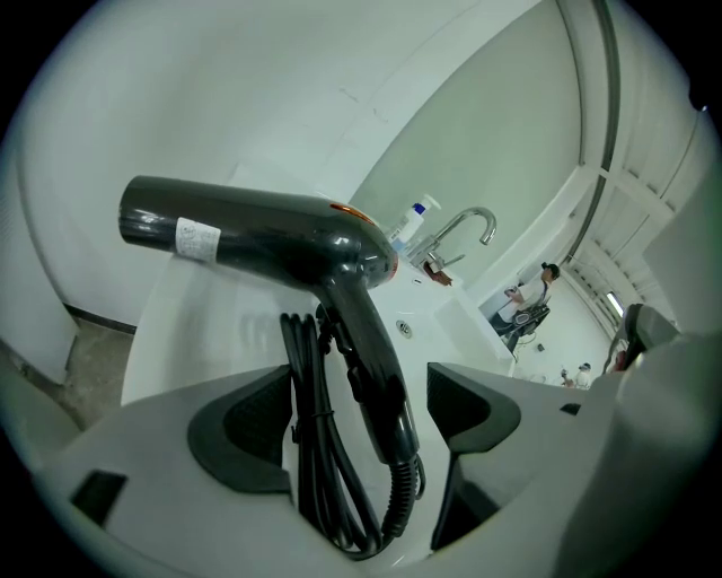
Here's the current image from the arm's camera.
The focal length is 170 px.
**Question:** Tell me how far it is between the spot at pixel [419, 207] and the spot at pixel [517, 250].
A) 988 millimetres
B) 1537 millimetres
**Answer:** B) 1537 millimetres

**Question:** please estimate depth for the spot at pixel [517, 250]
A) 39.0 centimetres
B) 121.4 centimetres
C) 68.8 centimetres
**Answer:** B) 121.4 centimetres

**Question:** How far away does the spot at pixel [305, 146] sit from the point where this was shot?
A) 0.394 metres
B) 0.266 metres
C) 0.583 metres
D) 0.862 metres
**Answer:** B) 0.266 metres

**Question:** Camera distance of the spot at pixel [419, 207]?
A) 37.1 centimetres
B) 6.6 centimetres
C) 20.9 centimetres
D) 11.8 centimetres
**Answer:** A) 37.1 centimetres

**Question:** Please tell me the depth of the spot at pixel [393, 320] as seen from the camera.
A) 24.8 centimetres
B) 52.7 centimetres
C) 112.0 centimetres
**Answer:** B) 52.7 centimetres

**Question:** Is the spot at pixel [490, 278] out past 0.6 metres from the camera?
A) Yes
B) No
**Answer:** A) Yes

